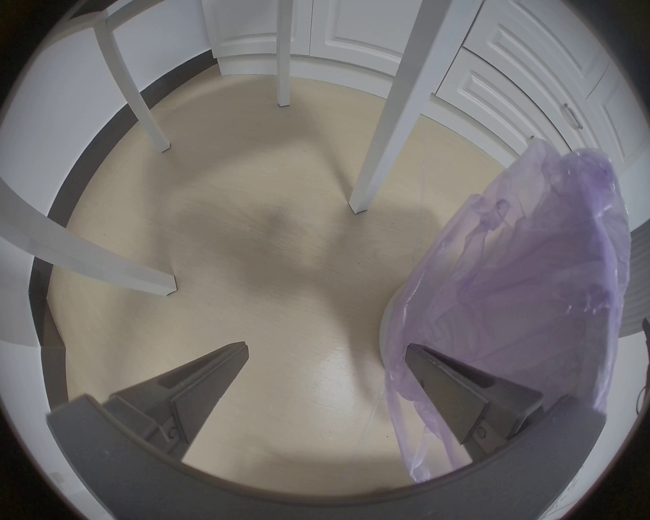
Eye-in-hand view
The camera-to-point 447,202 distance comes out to 32 cm.
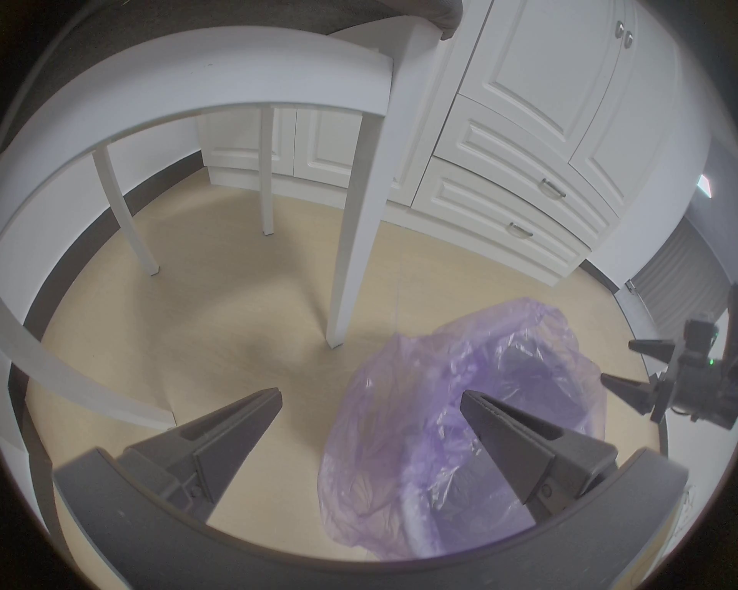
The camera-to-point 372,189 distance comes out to 14 cm.
